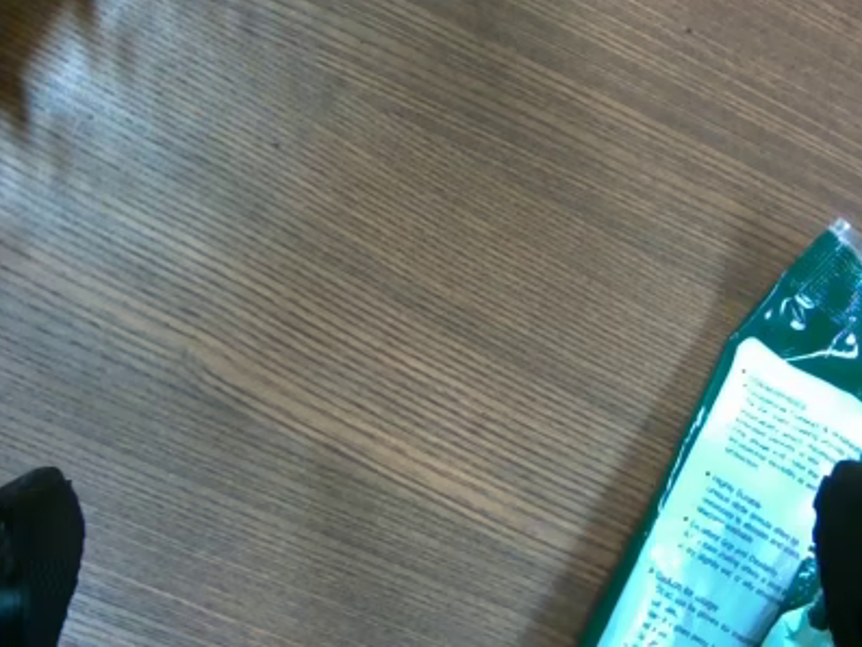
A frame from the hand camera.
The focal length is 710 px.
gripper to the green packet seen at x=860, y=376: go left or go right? right
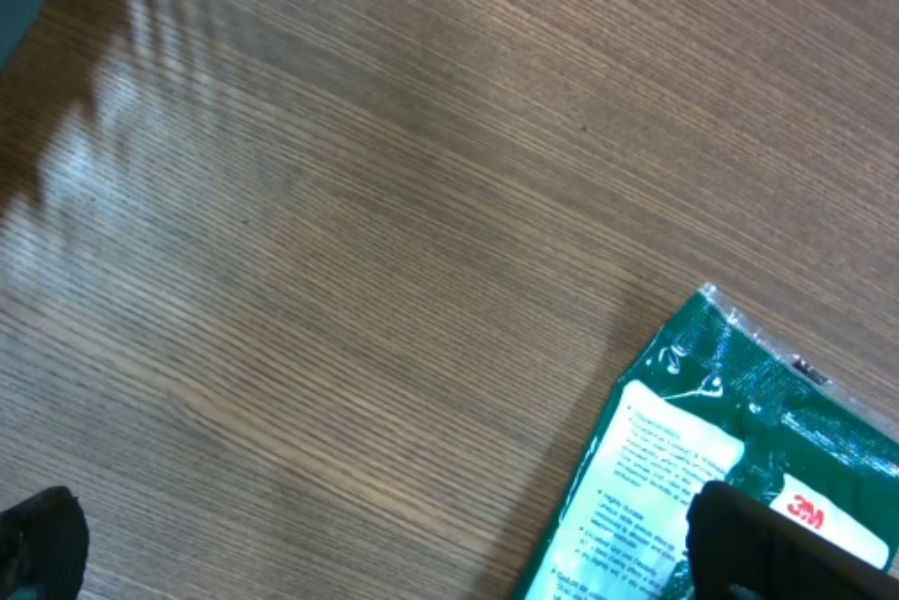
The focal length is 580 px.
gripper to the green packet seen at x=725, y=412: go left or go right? right
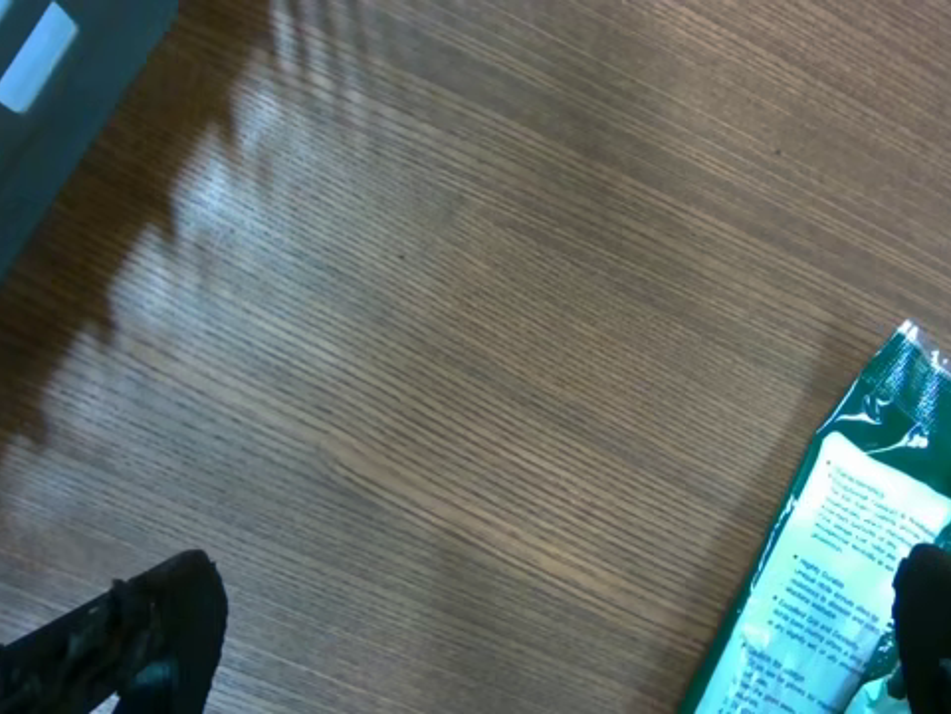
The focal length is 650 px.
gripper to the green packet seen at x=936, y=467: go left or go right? right
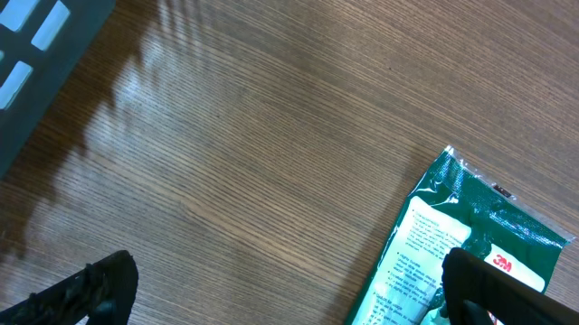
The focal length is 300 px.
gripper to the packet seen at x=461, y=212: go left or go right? right
